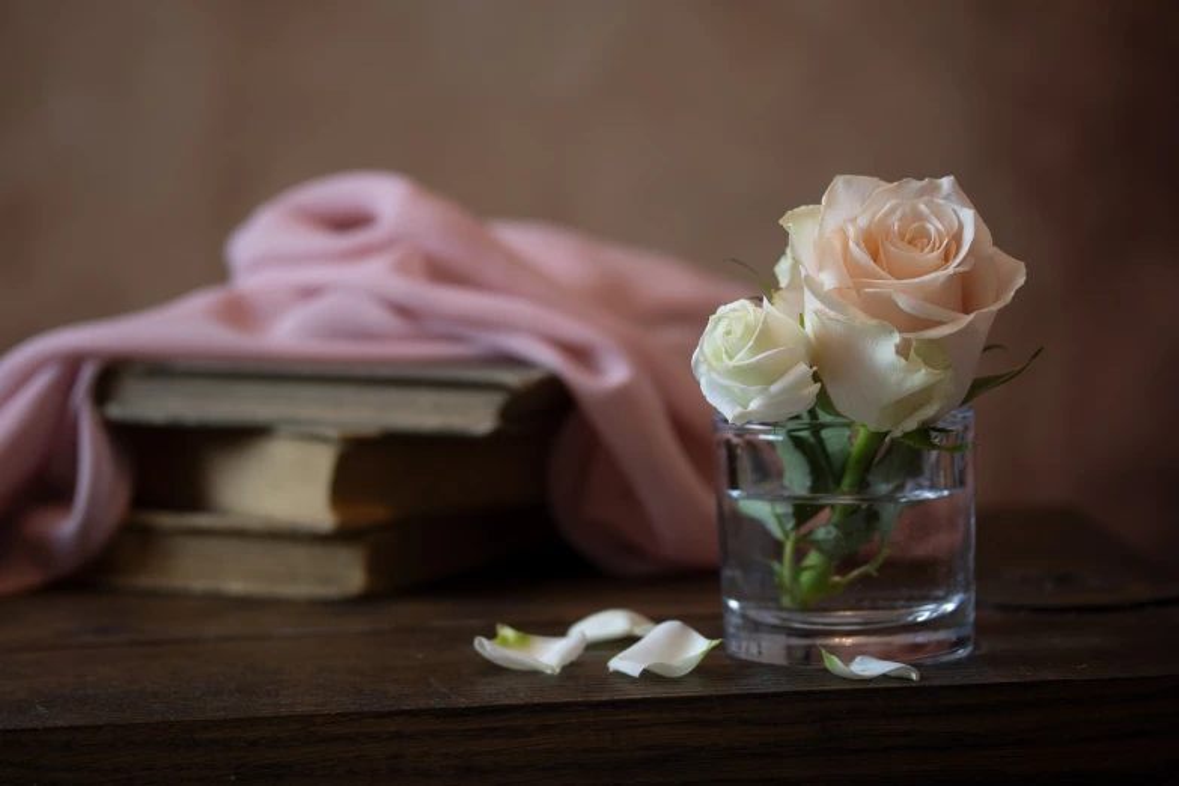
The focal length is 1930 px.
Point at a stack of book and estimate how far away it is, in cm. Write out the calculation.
Pixel: (325, 476)
Edges: (136, 485), (547, 458)
Apparent span = √((547 − 136)² + (485 − 458)²) = 412 px
Actual span ≈ 17.1 cm
Depth = focal length × actual span ÷ apparent span = 1930 × 17.1 ÷ 412 = 80.1 cm
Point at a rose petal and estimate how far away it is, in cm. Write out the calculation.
Pixel: (877, 368)
Edges: (807, 316), (938, 411)
Apparent span = √((938 − 807)² + (411 − 316)²) = 162 px
Actual span ≈ 4.9 cm
Depth = focal length × actual span ÷ apparent span = 1930 × 4.9 ÷ 162 = 58.4 cm
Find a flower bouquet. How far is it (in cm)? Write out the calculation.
Pixel: (856, 425)
Edges: (810, 660), (892, 185)
Apparent span = √((892 − 810)² + (660 − 185)²) = 482 px
Actual span ≈ 15.3 cm
Depth = focal length × actual span ÷ apparent span = 1930 × 15.3 ÷ 482 = 61.3 cm
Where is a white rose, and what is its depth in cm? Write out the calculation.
Pixel: (899, 295)
Edges: (887, 184), (911, 428)
Apparent span = √((911 − 887)² + (428 − 184)²) = 245 px
Actual span ≈ 7.5 cm
Depth = focal length × actual span ÷ apparent span = 1930 × 7.5 ÷ 245 = 59.1 cm
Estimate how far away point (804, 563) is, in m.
0.632
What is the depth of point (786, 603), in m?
0.637
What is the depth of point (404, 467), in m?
0.794
